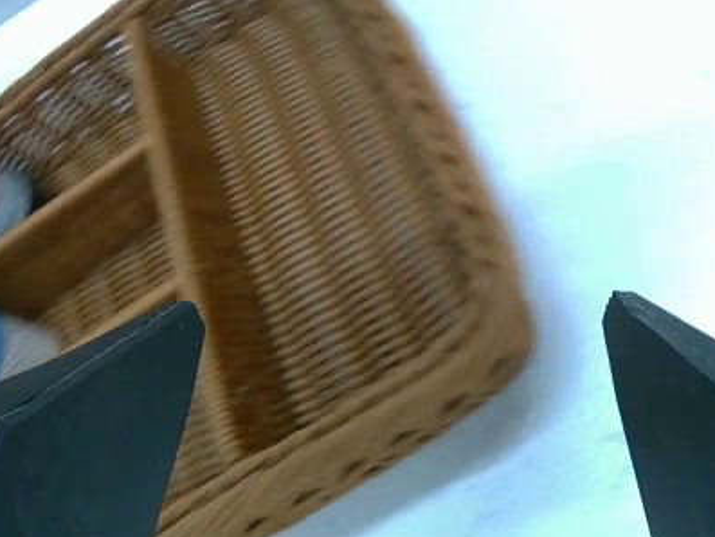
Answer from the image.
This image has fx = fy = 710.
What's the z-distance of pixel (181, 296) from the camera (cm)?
Pixel (181, 296) sits about 30.2 cm away.
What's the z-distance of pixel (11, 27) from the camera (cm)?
Pixel (11, 27) sits about 58.6 cm away.
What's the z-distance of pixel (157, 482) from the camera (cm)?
Pixel (157, 482) sits about 13.1 cm away.
